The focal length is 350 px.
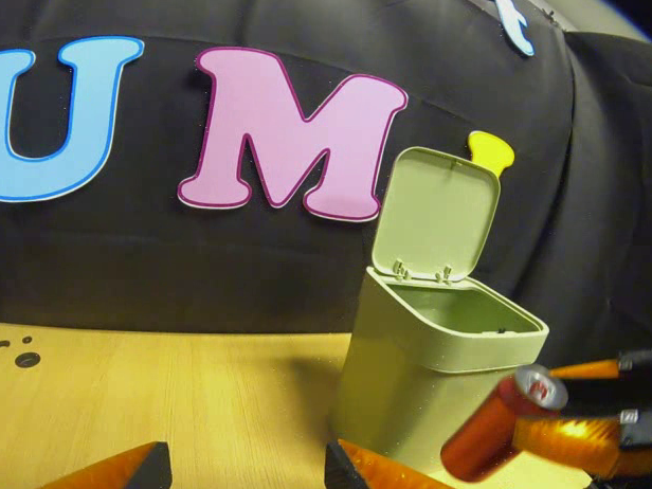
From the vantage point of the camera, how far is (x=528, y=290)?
0.874 m

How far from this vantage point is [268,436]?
40.7 cm

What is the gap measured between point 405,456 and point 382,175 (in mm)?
479

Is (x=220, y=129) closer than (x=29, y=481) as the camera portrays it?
No

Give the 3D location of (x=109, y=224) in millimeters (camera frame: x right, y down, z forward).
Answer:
(-325, -46, 442)

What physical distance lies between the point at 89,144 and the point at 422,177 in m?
0.461

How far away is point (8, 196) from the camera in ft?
1.093

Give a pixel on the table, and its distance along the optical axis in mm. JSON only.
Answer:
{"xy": [159, 404], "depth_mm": 413}

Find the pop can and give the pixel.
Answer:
[497, 420]

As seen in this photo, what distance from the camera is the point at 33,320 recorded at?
17.93 inches

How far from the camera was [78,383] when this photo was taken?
1.285 feet

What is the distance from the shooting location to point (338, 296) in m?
0.656

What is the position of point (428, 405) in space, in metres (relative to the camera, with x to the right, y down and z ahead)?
(0.120, 0.186, 0.314)

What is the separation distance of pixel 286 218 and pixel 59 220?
1.204 feet

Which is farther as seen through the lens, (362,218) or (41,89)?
(362,218)

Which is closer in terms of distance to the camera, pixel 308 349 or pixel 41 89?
pixel 41 89

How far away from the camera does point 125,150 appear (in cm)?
40.5

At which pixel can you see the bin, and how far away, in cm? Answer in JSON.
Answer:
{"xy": [424, 372], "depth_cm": 30.7}

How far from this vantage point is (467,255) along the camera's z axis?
511mm

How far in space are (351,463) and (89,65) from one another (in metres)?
0.555
